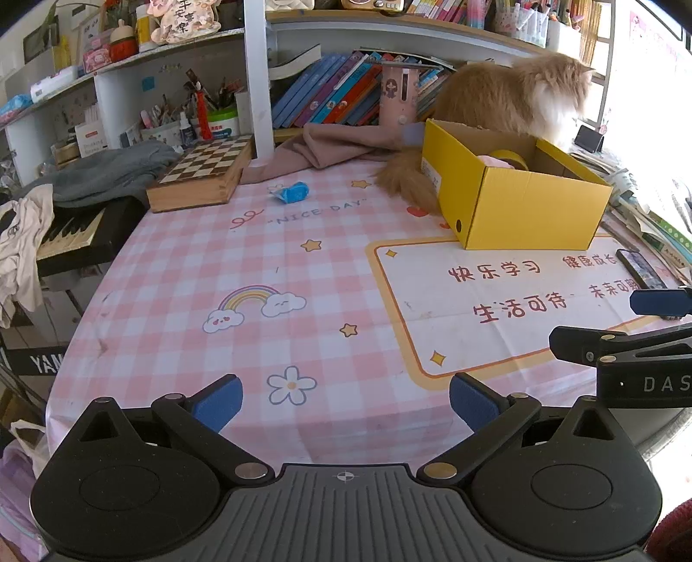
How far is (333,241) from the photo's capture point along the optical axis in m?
0.406

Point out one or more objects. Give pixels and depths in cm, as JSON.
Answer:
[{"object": "yellow box", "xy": [519, 212], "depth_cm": 35.9}, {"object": "cat", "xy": [515, 95], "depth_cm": 45.6}, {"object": "chessboard box", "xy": [201, 173], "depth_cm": 47.4}]

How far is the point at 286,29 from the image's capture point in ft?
1.820

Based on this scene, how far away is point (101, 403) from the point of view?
7.4 cm

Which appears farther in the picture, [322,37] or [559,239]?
[322,37]

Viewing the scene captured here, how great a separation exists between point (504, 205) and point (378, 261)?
17.2 cm

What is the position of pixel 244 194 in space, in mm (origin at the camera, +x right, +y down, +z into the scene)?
(-176, -178, 511)

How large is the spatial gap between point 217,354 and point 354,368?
0.407 ft

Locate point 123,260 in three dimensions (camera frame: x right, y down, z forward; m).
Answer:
(-0.323, -0.056, 0.383)

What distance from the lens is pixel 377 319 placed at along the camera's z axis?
1.014ft

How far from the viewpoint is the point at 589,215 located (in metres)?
0.367

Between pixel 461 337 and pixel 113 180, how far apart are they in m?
0.635

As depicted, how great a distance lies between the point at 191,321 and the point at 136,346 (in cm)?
6.7

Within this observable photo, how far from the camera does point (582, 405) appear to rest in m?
0.075

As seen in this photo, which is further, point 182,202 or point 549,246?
point 182,202

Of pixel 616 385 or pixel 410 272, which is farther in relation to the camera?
pixel 410 272

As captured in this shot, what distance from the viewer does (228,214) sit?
463mm

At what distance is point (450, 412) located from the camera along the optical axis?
9.39 inches
